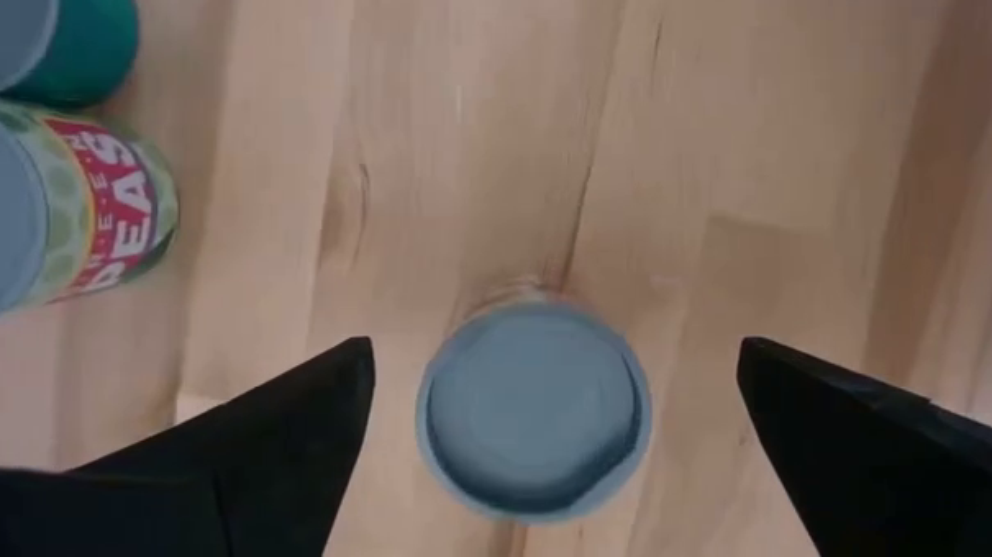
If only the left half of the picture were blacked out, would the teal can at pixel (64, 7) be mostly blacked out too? yes
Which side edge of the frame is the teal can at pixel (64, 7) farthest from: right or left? right
